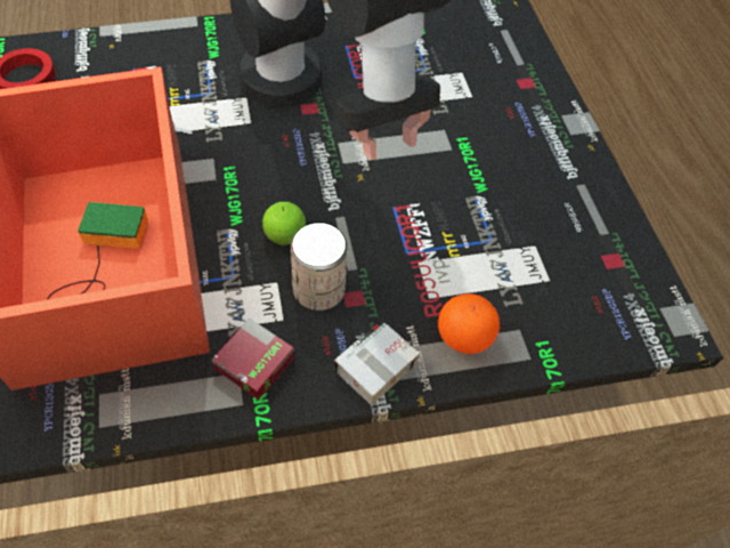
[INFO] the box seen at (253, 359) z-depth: 90.2cm
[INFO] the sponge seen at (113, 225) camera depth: 99.6cm
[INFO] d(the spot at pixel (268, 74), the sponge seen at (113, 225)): 38.1cm
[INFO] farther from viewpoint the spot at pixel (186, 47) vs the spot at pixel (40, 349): the spot at pixel (186, 47)
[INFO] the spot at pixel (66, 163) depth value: 107.9cm
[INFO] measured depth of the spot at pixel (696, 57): 251.0cm
